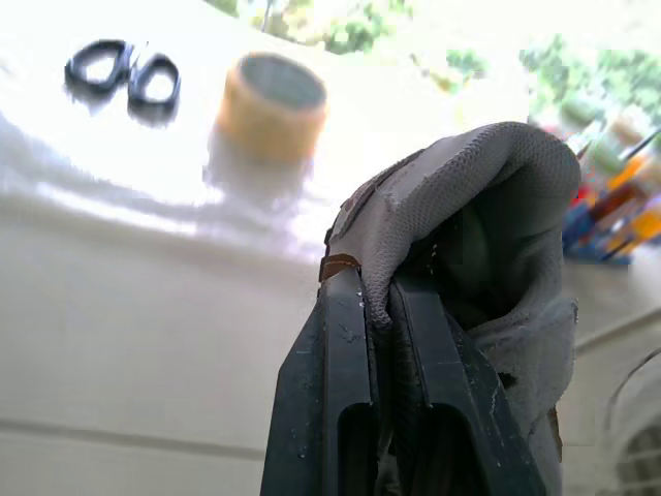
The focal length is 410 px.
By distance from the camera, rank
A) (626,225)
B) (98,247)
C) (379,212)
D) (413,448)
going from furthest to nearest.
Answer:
(626,225), (98,247), (379,212), (413,448)

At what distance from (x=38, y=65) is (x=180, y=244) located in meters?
0.205

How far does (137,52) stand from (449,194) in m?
0.408

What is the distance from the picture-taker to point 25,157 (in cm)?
27.3

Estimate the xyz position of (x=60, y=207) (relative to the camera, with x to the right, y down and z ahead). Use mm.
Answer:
(-175, -27, 262)

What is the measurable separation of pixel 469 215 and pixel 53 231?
10.00 inches

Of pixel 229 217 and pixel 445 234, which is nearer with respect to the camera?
pixel 445 234

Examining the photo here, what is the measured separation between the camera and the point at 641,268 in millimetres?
490

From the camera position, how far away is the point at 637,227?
1.308 ft

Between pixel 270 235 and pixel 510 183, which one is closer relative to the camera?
pixel 510 183

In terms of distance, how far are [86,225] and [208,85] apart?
0.201 m

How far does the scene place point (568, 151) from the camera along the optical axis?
0.089m

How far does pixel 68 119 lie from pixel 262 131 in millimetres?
148

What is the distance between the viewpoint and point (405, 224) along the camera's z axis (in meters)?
0.086

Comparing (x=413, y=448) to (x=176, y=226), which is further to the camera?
(x=176, y=226)

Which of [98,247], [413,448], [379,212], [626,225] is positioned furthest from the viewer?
[626,225]

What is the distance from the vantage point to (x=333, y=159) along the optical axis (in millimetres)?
401

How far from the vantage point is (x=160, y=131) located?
0.336 meters

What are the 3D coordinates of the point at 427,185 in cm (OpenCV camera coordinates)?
(2.0, -1.3, 8.5)

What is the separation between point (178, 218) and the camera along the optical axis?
0.293 metres

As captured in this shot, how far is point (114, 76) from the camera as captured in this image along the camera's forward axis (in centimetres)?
35.1

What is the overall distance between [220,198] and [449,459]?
28.8cm

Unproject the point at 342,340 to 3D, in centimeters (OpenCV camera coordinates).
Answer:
(0.2, 1.5, 6.7)
